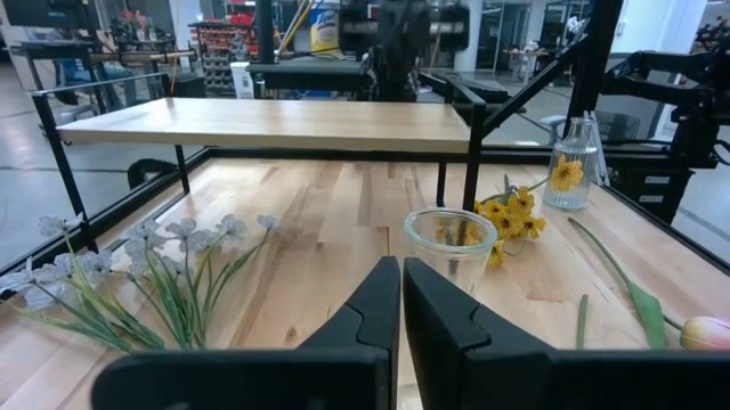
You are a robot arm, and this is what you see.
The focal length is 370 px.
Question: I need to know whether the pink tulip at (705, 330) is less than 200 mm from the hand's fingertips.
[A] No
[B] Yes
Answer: A

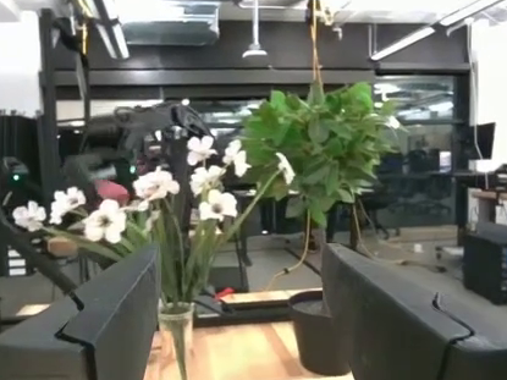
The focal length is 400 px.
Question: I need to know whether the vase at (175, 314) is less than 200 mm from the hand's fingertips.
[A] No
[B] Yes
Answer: A

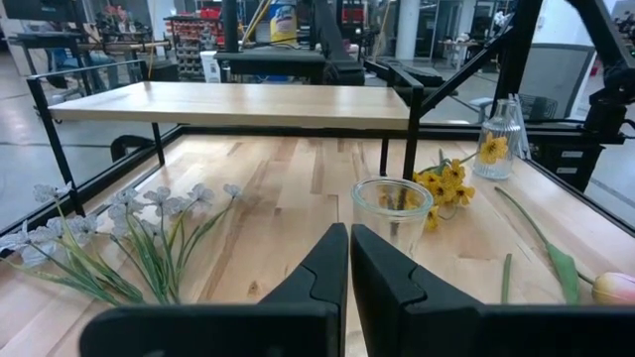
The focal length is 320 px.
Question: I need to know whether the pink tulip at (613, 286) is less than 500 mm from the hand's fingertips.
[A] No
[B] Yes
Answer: B

